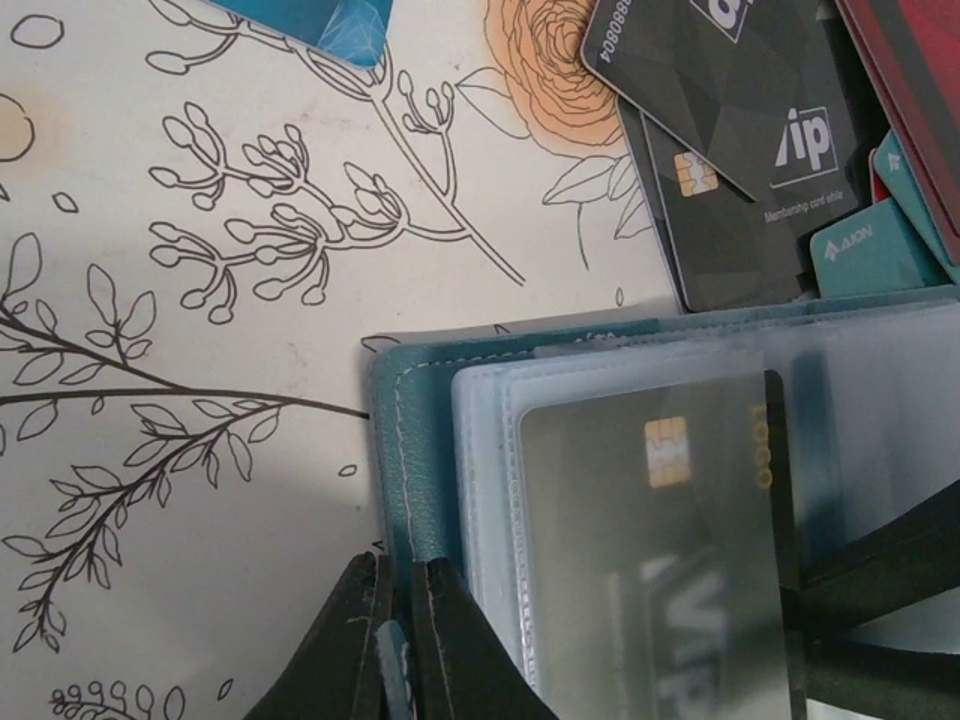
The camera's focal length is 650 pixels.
1. Judging by the photo, is the black VIP card @ (656,464) left of the gripper fingertips or right of them?
[1] right [2] left
1
2. Versus the teal card @ (872,258), is the black VIP card @ (656,464) further right or further left in the image?
[1] right [2] left
2
3. Taking the teal card @ (872,258) as the starting point, is the black VIP card @ (656,464) up or down in the frame?
[1] up [2] down
2
